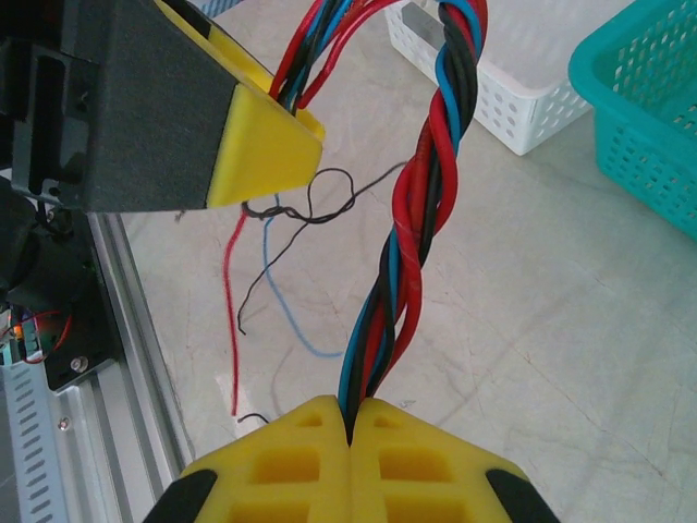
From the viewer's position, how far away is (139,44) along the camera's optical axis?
99 mm

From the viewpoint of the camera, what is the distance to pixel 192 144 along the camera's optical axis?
0.11 m

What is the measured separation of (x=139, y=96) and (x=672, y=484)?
1.118ft

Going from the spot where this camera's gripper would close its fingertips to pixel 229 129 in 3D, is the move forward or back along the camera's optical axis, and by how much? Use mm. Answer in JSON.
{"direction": "forward", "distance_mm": 20}

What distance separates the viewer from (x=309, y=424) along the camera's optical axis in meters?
0.08

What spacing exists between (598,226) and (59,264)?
1.471ft

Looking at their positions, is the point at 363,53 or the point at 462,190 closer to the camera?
the point at 462,190

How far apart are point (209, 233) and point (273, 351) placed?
137 millimetres

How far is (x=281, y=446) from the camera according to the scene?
0.07m

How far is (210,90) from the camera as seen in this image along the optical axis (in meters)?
0.11

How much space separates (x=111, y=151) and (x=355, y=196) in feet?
0.95

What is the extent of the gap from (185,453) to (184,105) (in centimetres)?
30.4

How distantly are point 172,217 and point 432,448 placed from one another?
1.337 ft

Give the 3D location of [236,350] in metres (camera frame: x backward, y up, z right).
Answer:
(-0.355, -0.072, -0.089)

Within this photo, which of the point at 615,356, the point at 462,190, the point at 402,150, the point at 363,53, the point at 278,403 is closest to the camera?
the point at 615,356

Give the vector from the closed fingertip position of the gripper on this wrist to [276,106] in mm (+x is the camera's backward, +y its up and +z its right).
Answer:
(-26, 79, -20)

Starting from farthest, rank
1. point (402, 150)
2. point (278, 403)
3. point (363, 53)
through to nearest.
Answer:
1. point (363, 53)
2. point (402, 150)
3. point (278, 403)

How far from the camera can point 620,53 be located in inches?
11.01

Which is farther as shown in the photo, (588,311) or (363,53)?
(363,53)

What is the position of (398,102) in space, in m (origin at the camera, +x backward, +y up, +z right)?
(-0.416, 0.156, 0.053)

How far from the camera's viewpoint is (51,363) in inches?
14.92

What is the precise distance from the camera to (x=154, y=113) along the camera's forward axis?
0.11 meters

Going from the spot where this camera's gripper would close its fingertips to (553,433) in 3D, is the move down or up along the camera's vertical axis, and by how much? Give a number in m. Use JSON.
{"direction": "down", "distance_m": 0.078}

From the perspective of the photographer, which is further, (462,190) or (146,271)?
(146,271)

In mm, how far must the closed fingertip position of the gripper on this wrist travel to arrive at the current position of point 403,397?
231

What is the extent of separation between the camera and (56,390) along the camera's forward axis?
0.37 meters

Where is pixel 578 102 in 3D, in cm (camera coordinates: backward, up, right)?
(-33.7, 12.7, 18.7)
